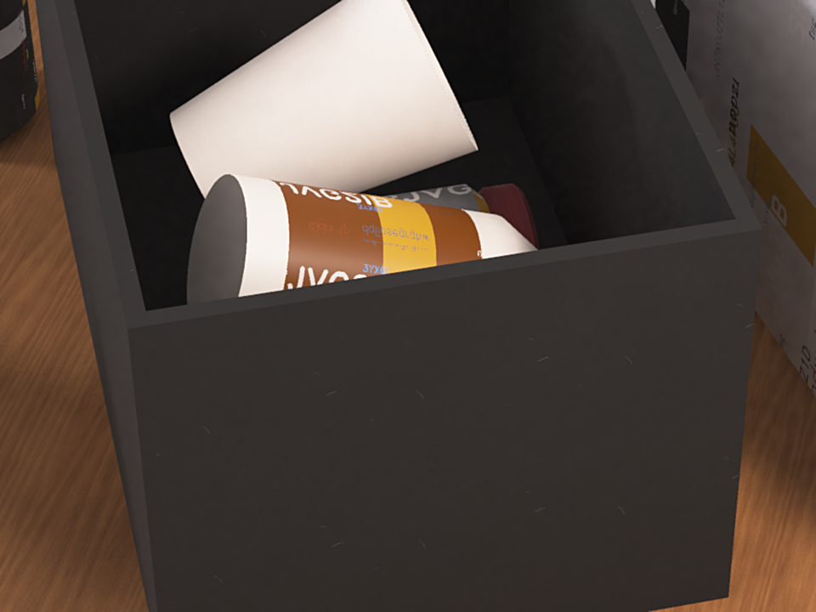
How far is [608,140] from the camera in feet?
3.437

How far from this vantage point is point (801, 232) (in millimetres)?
1052

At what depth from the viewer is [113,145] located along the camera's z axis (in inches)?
46.70

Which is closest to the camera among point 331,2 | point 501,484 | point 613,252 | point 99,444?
point 613,252

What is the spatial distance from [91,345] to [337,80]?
0.165 m

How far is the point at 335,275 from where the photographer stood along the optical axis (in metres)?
0.976

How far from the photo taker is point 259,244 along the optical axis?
0.966 metres

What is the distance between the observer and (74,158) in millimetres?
1022

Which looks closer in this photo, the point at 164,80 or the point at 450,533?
the point at 450,533

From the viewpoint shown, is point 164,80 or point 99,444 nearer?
point 99,444

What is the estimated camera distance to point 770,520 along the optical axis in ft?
3.386

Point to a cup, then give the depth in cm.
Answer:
(329, 106), 101.5 cm

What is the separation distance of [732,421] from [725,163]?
0.293 ft

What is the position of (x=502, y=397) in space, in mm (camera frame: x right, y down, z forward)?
(30, 29, 915)

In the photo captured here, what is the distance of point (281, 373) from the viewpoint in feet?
2.908

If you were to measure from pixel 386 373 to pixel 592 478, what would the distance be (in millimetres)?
93

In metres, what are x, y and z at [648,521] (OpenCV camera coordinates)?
(0.082, 0.073, 0.969)

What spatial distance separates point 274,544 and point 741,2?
0.914ft
